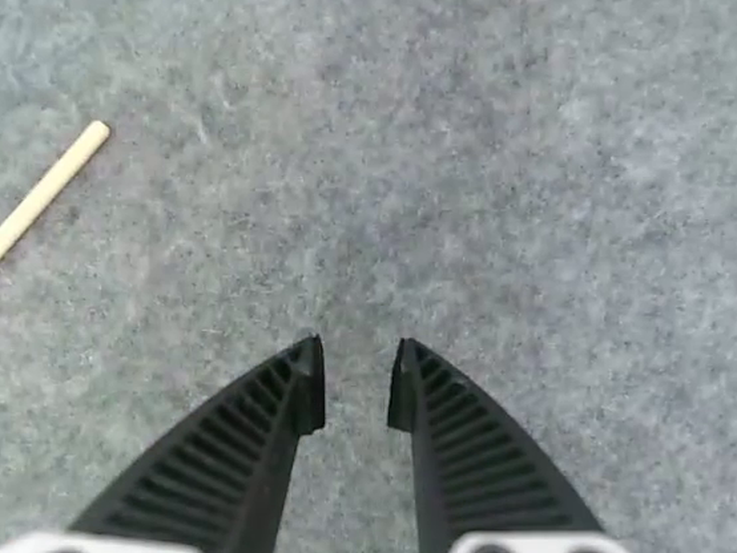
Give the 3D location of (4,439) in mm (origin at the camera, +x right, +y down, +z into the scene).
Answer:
(-99, 44, 163)

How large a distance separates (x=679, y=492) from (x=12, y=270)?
7.39 inches

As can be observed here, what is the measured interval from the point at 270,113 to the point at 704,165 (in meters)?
0.120

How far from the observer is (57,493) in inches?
6.32

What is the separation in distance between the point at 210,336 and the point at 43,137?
0.078 m

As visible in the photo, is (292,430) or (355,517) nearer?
(292,430)

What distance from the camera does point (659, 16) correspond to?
172mm

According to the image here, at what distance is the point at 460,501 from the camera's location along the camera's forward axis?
89 mm

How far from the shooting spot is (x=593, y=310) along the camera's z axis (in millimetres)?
162

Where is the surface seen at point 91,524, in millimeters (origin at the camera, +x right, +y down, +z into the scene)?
(-37, 33, 81)

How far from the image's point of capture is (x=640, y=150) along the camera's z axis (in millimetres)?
167

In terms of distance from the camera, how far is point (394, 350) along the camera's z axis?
0.162 m

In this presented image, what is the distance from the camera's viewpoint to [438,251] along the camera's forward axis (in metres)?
0.165

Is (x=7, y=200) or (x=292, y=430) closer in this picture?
(x=292, y=430)

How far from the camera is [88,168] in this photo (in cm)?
17.2

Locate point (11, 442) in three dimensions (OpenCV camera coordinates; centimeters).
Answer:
(-9.7, 4.5, 16.3)

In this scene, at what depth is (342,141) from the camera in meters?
0.170

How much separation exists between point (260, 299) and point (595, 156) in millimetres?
100

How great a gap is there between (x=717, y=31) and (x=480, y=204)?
0.083m

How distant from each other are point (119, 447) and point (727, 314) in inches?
6.45
